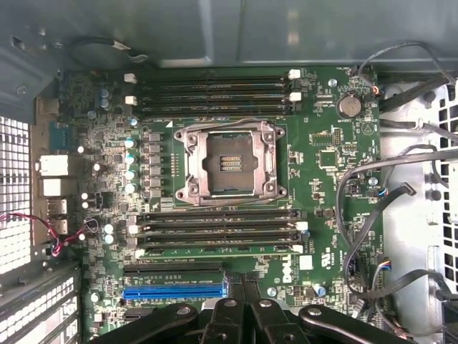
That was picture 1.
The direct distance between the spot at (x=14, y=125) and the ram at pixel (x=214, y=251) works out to 190 millimeters.
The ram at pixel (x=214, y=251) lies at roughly 254 millimeters from the camera.
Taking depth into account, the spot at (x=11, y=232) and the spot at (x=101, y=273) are 87 millimeters apart.
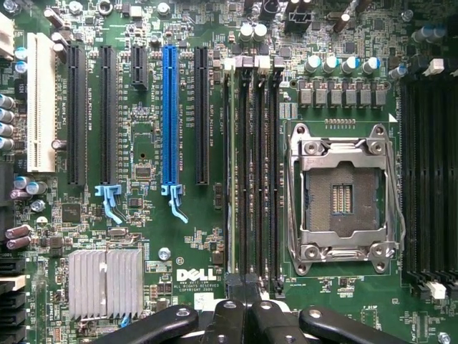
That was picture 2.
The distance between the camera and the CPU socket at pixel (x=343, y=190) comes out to 193 millimeters.
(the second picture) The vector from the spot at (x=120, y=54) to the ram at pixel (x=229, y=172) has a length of 108 millimeters.
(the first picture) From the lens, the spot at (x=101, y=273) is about 263 millimeters away.
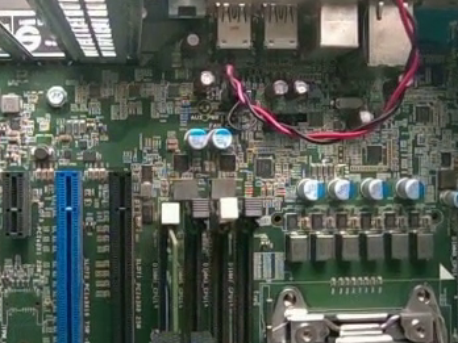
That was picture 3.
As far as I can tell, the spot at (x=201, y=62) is 210 millimeters from the camera.
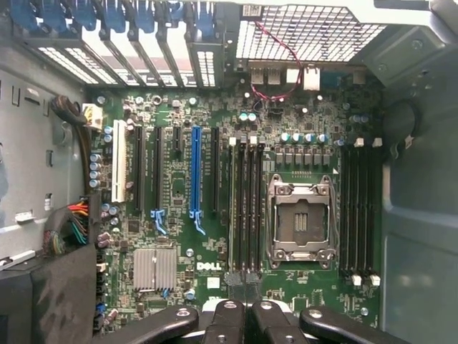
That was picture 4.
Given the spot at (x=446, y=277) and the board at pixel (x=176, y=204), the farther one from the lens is the board at pixel (x=176, y=204).
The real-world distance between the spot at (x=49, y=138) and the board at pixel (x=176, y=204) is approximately 136 millimeters.
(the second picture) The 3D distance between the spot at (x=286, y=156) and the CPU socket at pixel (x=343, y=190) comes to 46 millimeters.
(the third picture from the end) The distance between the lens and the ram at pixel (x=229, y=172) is 190 millimeters.
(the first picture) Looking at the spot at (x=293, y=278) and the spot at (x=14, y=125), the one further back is the spot at (x=293, y=278).
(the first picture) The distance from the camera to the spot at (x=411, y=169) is 284 millimeters.
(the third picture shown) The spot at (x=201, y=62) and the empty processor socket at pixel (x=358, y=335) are 127 millimeters apart.
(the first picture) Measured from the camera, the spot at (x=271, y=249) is 258 millimeters away.
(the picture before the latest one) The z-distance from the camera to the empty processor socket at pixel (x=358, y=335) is 218 millimeters.
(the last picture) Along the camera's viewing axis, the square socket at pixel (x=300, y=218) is 310 millimeters out.
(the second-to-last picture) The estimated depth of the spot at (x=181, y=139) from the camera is 210 millimeters.
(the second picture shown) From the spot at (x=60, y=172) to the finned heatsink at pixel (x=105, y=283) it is 79 millimeters.
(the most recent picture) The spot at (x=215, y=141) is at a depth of 304 millimeters.
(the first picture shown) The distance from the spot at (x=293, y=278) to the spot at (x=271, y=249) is 37 millimeters.
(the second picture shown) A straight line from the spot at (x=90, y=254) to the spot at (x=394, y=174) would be 213 millimeters long.
